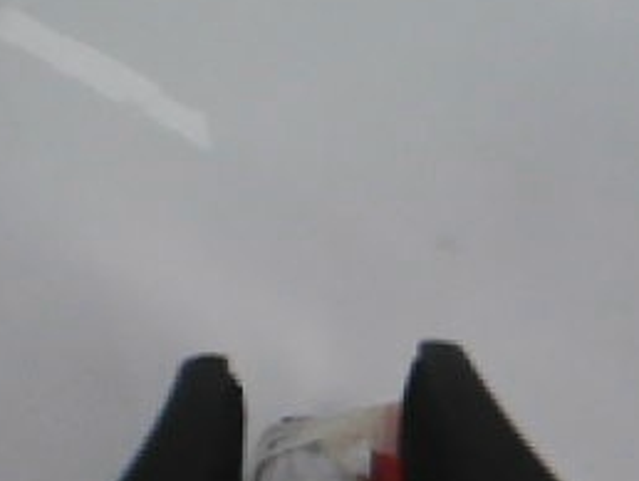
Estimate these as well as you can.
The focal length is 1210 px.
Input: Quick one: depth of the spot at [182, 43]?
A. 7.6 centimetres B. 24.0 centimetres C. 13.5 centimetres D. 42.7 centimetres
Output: B
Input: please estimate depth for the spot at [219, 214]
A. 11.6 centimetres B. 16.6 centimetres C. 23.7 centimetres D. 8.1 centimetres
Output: C
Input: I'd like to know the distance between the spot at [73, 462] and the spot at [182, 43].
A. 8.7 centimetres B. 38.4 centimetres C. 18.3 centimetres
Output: A
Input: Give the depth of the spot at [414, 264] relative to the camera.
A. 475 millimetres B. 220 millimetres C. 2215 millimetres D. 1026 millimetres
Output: B
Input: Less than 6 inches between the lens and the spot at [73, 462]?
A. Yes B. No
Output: B
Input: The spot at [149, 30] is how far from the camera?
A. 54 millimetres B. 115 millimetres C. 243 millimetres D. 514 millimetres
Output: C
